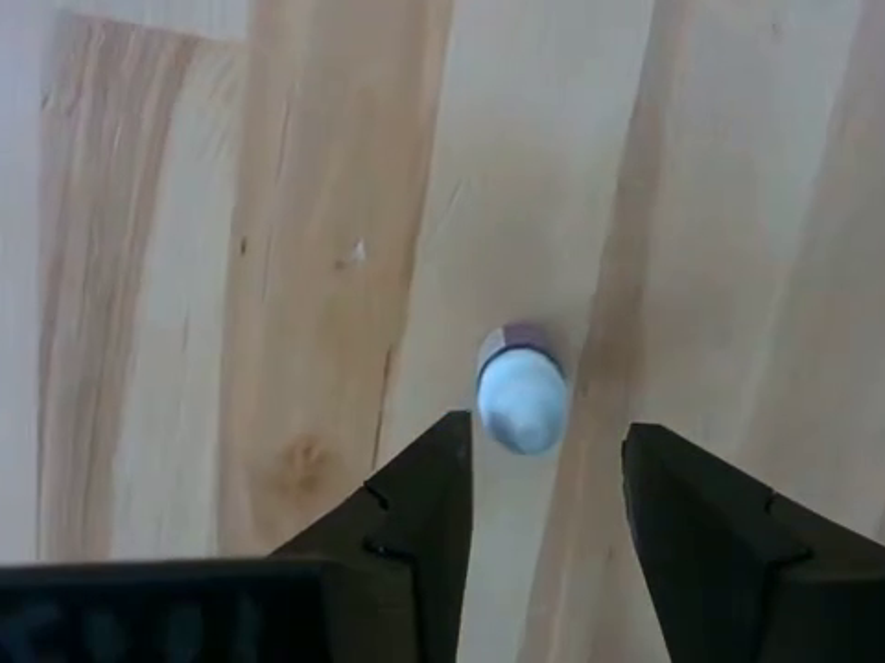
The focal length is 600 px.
left/right shift for the small white-capped bottle (cm) = 0.7 left
the small white-capped bottle camera range (cm) = 11.8
the small white-capped bottle above/below tool axis (wrist cam) (cm) = 0.5 up
